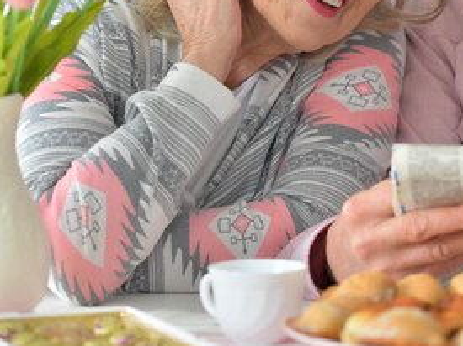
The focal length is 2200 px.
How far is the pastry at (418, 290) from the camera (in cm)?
163.8
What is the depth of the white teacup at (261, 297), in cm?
167.0
